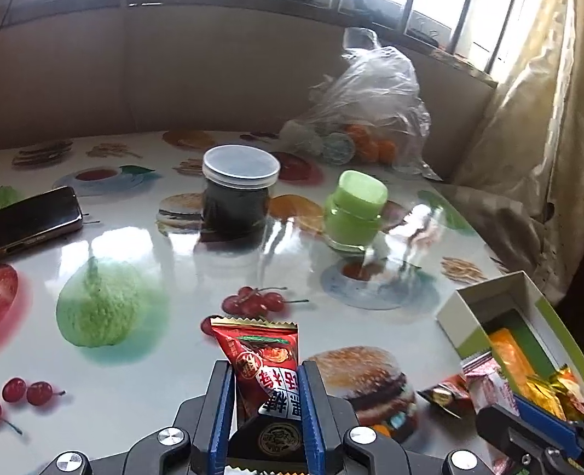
1. I need the depth offset of point (384, 211) relative to point (440, 321), please. [cm] A rough figure will do. Say it as you would aloud.
fourteen centimetres
2. Between point (440, 321) and point (219, 442), how far is it? [cm] A rough figure will do. Say it as you would aloud.
twenty-six centimetres
3. Need to know the nearer one: point (489, 150) or point (388, 418).
point (388, 418)
4. Point (494, 419) is less than 5 centimetres from camera, true? Write 1 for yes and 0 for no.
0
5. Which is nearer in depth, point (219, 442) or point (342, 262)?
point (219, 442)
6. Between point (388, 418) and point (384, 211), what's the distance? [cm] A rough figure will do. Say it as you would aloud.
twenty-seven centimetres
7. Compute the norm of the vector from point (489, 150) to point (494, 419). [cm] A rough figure will do. Say it as you would aloud.
seventy-one centimetres
